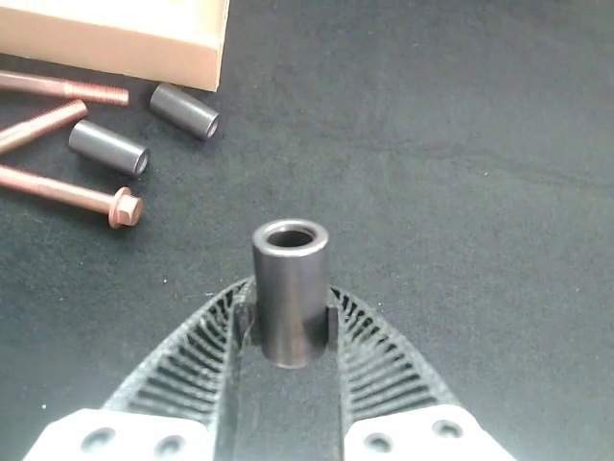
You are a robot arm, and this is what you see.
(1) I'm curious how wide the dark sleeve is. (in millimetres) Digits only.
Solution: 19
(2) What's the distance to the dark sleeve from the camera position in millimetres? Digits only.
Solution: 109
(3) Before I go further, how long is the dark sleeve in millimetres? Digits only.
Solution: 42
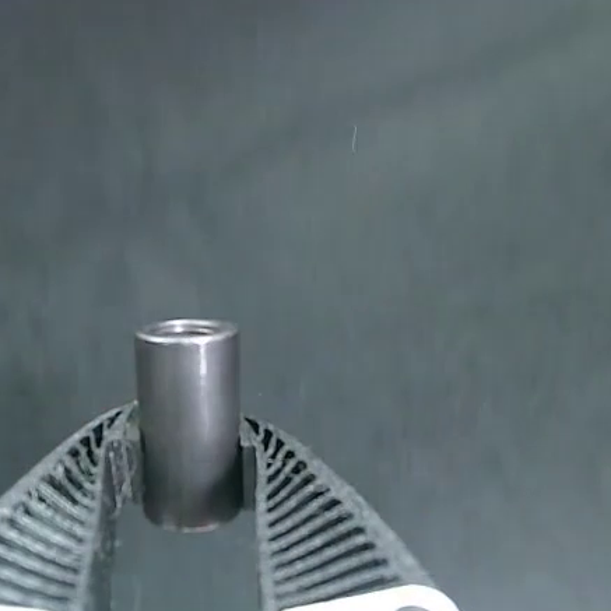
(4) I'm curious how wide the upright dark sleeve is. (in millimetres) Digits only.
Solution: 19
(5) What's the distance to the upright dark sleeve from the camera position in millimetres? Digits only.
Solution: 115
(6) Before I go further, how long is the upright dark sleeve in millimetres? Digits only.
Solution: 40
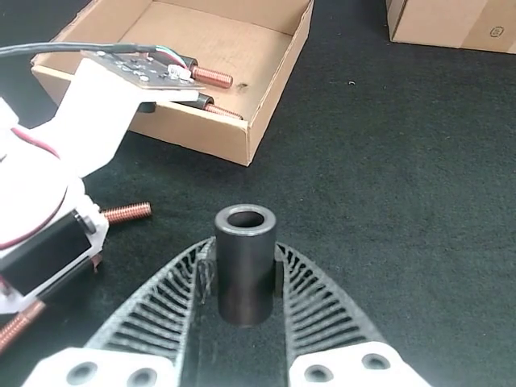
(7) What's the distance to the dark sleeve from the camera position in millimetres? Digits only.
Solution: 118
